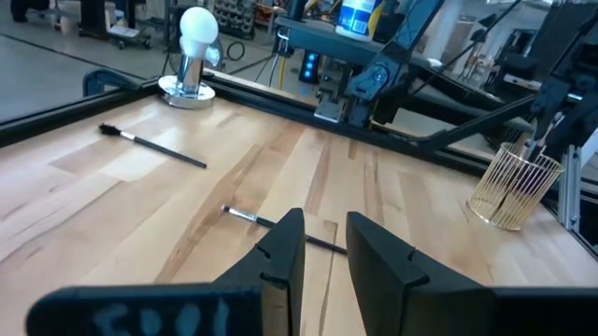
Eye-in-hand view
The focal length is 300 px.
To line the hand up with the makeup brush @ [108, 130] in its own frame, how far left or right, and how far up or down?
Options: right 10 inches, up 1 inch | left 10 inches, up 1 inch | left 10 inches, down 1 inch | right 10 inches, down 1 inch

left 10 inches, down 1 inch

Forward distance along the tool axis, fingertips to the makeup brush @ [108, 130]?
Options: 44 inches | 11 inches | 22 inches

11 inches

